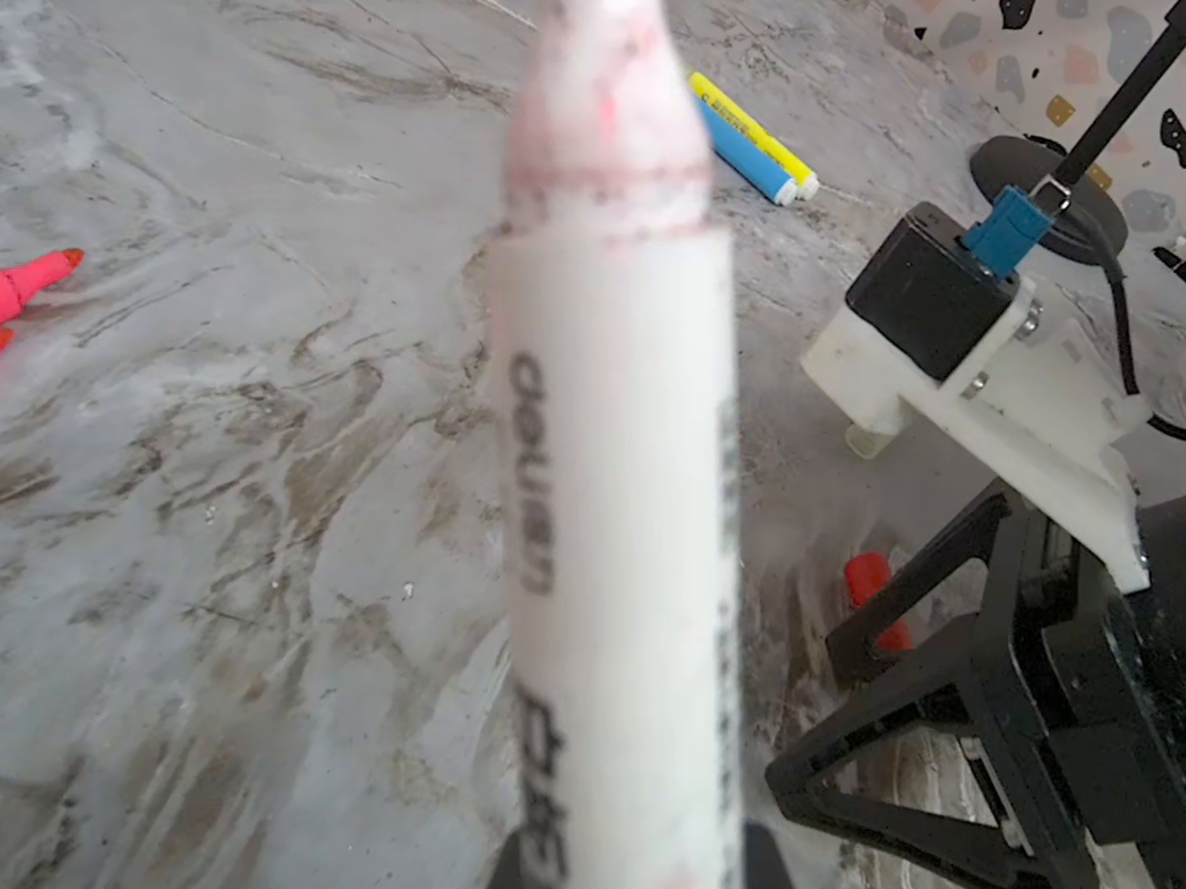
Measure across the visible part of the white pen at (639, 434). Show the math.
True span ≈ 1.3 cm
Edge pixels: (503, 438), (736, 432)
Span in pixels = √((736 − 503)² + (438 − 432)²) = 233 px
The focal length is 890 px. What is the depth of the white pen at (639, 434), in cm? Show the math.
Distance = focal length × true span / span in pixels = 890 × 1.3 / 233 = 5.0 cm
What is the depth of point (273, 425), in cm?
27.8
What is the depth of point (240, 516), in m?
0.255
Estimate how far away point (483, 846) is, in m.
0.224
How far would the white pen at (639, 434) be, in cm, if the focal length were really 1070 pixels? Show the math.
Distance = focal length × true span / span in pixels = 1070 × 1.3 / 233 = 6.0 cm
